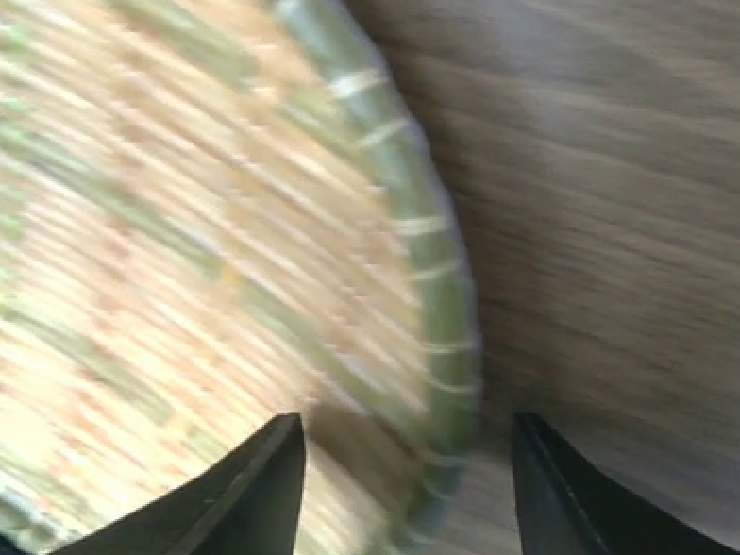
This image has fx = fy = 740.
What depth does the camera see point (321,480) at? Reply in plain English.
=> It's about 15.8 cm away.
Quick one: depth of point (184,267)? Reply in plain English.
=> Approximately 15.6 cm.
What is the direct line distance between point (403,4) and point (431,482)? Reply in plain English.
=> Best guess: 8.2 cm.
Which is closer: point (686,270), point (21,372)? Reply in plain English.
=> Should be point (686,270).
